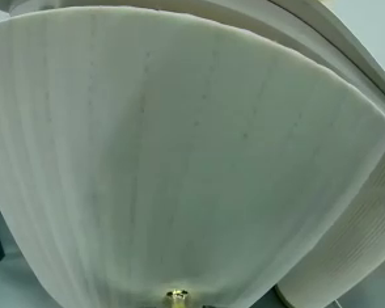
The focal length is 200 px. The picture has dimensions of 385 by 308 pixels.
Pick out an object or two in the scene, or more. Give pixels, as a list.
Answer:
- curved white wood-lined drawer (153, 140)

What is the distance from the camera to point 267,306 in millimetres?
549

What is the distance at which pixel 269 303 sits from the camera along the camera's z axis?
0.557 m

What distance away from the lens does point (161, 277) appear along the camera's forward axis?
0.306ft

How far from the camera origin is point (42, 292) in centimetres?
46.8

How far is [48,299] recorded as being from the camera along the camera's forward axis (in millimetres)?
458
